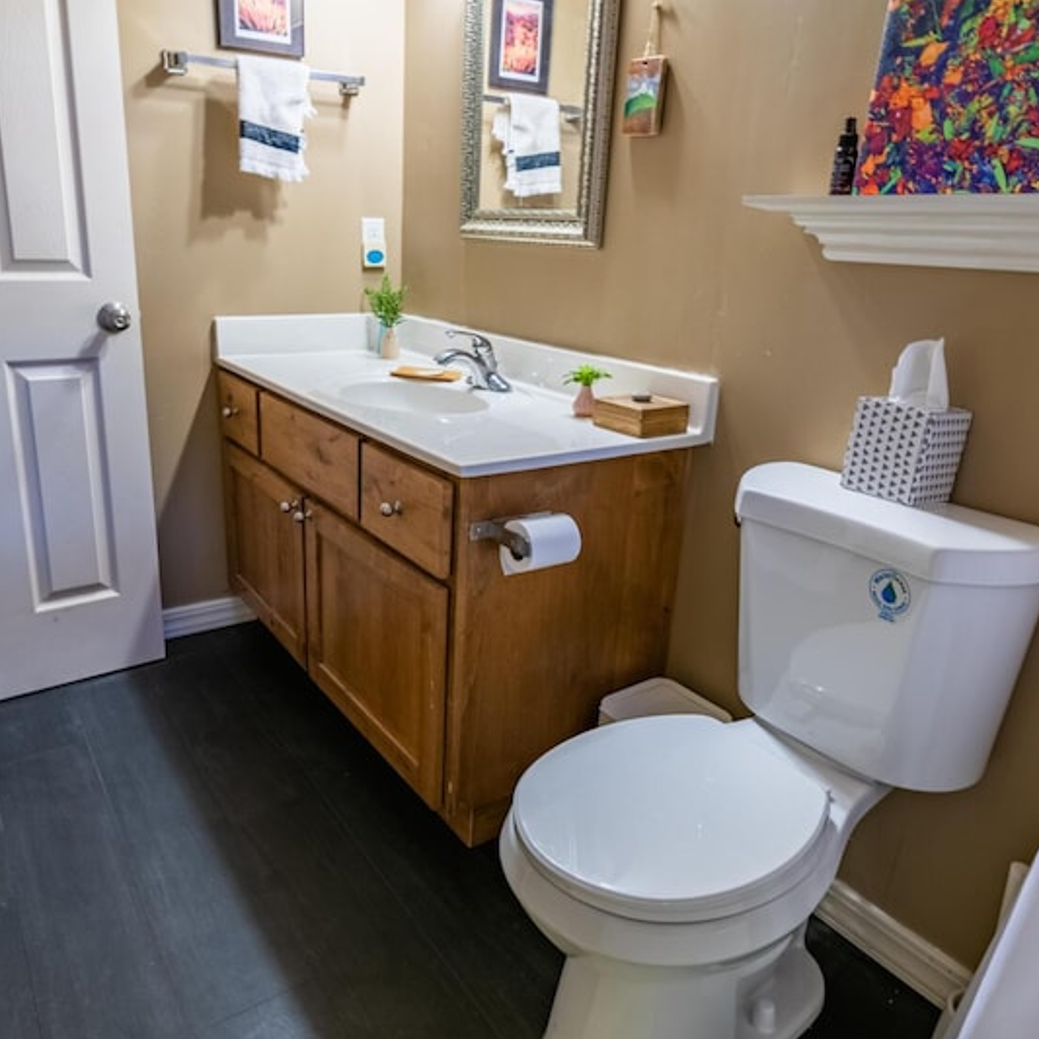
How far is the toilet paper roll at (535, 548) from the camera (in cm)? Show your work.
Edges: (500, 547), (581, 547)
True size ~ 12.9 cm
Size in pixels = 581 - 500 = 81 px
Focal length ~ 840 px
Depth = focal length * true size / size in pixels = 840 * 12.9 / 81 = 133.8 cm
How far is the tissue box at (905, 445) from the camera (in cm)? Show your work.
Edges: (848, 437), (961, 463)
True size ~ 16.6 cm
Size in pixels = sqrt((961 - 848)**2 + (463 - 437)**2) = 116 px
Depth = focal length * true size / size in pixels = 840 * 16.6 / 116 = 120.2 cm
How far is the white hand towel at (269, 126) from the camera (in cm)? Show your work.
Edges: (274, 58), (276, 181)
True size ~ 29.9 cm
Size in pixels = sqrt((276 - 274)**2 + (181 - 58)**2) = 123 px
Depth = focal length * true size / size in pixels = 840 * 29.9 / 123 = 204.2 cm
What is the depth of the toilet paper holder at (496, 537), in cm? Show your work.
Edges: (471, 523), (532, 550)
True size ~ 10.7 cm
Size in pixels = sqrt((532 - 471)**2 + (550 - 523)**2) = 67 px
Depth = focal length * true size / size in pixels = 840 * 10.7 / 67 = 134.1 cm
